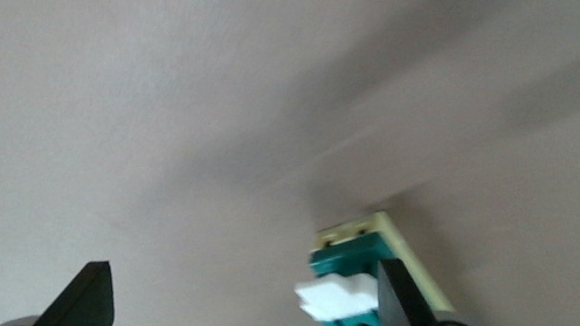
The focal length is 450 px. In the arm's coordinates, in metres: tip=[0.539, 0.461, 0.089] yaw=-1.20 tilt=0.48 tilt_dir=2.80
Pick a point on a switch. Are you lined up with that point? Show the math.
Switch: pixel (367, 286)
Where the gripper would land: (305, 144)
Error right in the image ≈ 0.041 m
Error up in the image ≈ -0.048 m
Image right, in the arm's axes = (cos(yaw), sin(yaw)) = (cos(-1.20), sin(-1.20)) = (0.362, -0.932)
Image up, in the arm's axes = (-sin(yaw), cos(yaw)) = (0.932, 0.362)
Move = error right × image right + error up × image up = 0.041 × (0.362, -0.932) + (-0.048) × (0.932, 0.362) = (-0.030, -0.056) m
Target = tip + move = (0.539, 0.461) + (-0.030, -0.056) = (0.509, 0.405) m
Length of the move = √((-0.030)² + (-0.056)²) = 0.064 m
Lined up (within 0.02 m)? 0.064 ≥ 0.02, so no
